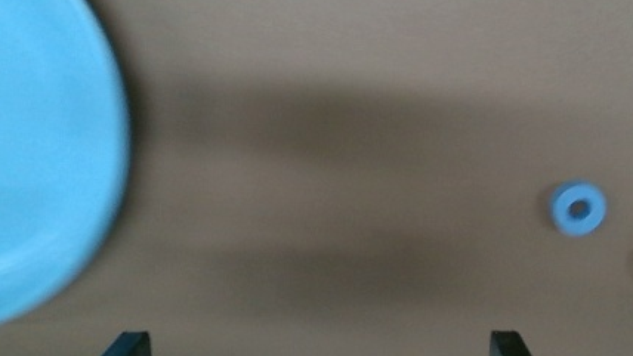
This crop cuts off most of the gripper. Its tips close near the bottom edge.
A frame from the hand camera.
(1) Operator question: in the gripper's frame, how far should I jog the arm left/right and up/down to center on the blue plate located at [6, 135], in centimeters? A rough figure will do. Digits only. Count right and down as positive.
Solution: [-15, -5]
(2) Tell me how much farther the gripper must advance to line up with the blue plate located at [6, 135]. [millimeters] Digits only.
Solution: 95
